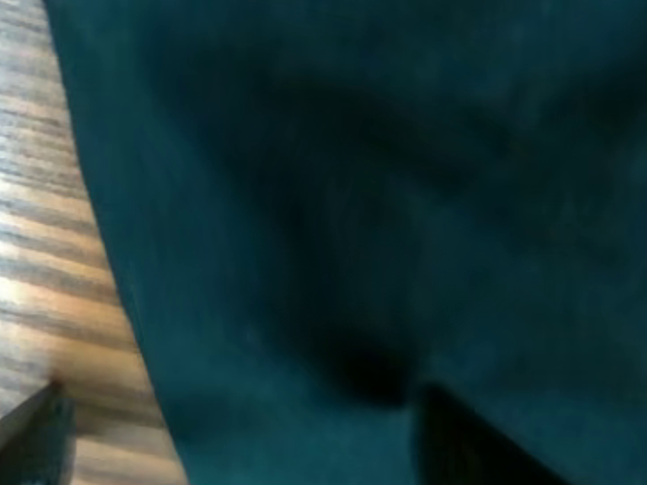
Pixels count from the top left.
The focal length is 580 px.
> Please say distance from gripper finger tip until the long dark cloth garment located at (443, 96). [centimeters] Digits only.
5.9
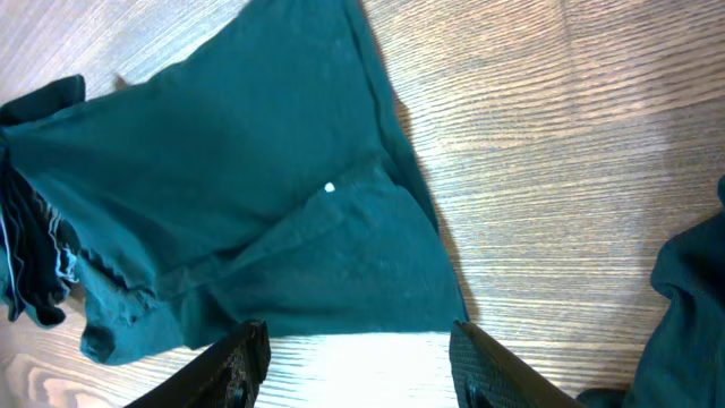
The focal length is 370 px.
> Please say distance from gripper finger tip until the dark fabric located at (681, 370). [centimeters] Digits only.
17.4
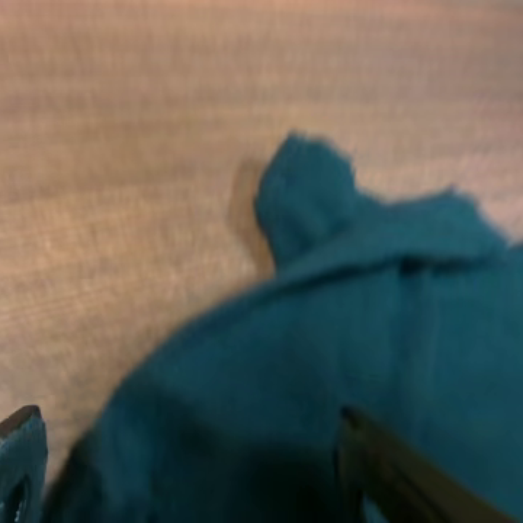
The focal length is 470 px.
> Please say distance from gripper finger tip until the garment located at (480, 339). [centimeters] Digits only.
14.8
